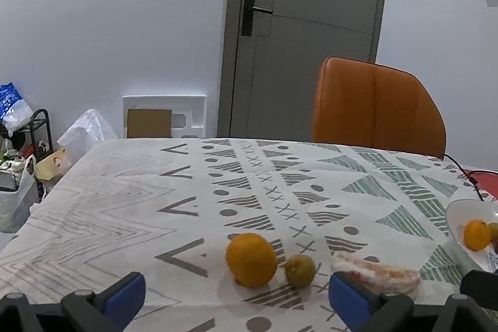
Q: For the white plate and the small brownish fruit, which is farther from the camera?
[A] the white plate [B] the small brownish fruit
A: [A] the white plate
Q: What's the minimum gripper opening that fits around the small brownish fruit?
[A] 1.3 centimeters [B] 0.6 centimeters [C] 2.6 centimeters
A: [C] 2.6 centimeters
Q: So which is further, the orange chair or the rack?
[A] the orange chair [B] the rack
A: [B] the rack
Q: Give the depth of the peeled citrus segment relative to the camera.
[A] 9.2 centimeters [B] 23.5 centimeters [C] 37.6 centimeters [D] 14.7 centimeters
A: [B] 23.5 centimeters
